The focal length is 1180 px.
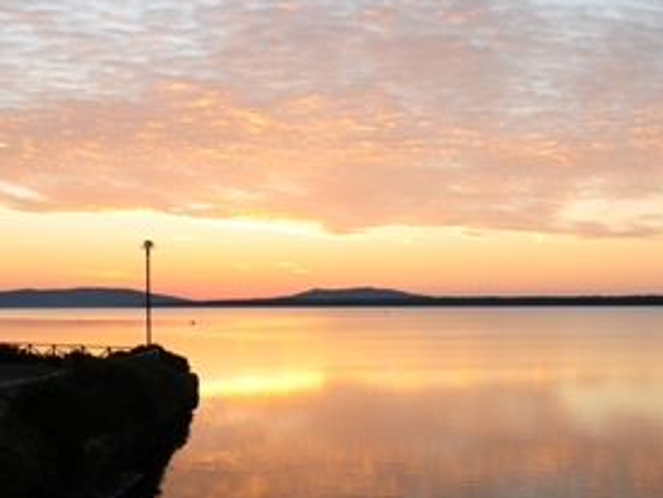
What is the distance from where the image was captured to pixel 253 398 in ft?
210

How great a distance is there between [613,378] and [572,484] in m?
43.0

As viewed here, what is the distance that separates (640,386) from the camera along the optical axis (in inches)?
2603

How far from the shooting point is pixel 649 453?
3741 cm

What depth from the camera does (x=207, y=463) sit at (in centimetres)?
3720

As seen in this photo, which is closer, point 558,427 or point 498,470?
point 498,470

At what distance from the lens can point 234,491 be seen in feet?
103

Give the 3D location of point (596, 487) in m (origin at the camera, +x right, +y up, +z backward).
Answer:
(6.98, -6.26, -30.75)

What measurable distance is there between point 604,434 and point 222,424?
52.6 ft

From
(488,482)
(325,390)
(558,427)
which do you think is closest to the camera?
(488,482)

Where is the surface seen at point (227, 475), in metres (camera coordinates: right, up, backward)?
(-3.07, -6.64, -34.47)

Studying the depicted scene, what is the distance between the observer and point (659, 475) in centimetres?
3274

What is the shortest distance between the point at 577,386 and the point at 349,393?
1337 centimetres

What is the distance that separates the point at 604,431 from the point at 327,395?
74.4 ft

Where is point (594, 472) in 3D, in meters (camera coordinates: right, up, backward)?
(7.52, -6.40, -33.45)

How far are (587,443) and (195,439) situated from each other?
14.4m

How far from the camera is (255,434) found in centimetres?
4537

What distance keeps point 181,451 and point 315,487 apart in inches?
385

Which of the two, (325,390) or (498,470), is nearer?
(498,470)

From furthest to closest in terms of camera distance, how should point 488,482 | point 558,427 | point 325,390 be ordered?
point 325,390 → point 558,427 → point 488,482

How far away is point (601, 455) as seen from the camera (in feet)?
121

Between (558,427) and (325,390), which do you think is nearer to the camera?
(558,427)

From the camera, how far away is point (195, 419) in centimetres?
5137
